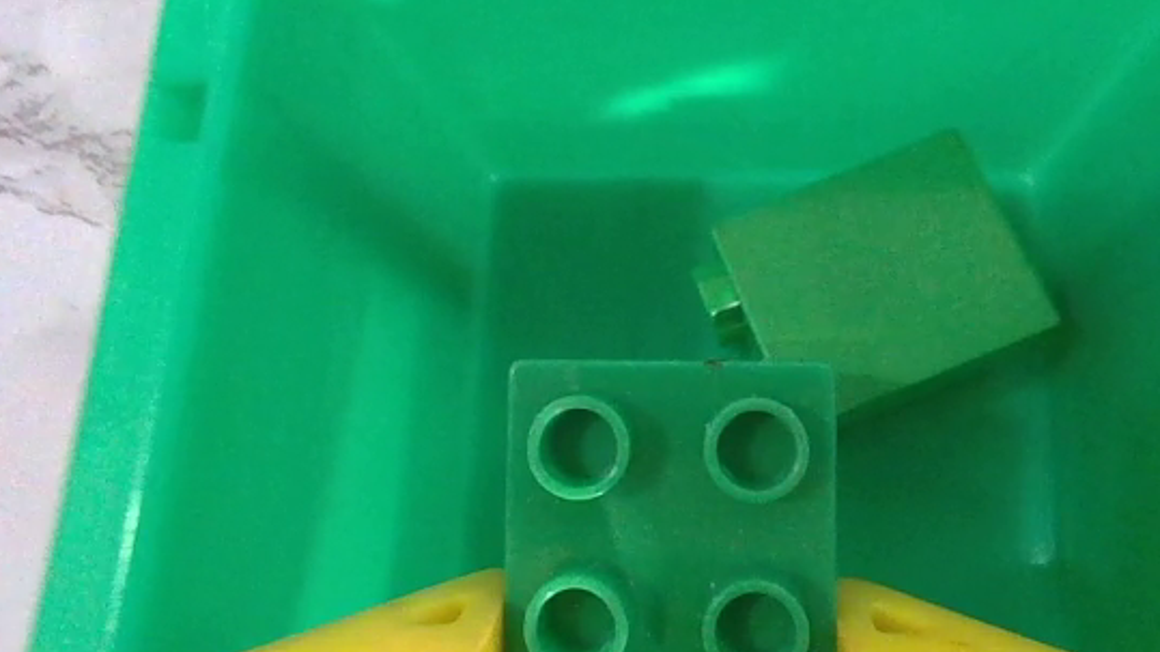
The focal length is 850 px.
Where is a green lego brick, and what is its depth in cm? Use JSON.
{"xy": [672, 638], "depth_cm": 7.8}
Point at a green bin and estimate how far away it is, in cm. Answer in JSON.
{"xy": [485, 57], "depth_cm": 11.7}
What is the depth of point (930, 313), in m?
0.113
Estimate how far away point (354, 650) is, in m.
0.072
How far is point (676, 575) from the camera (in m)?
0.079
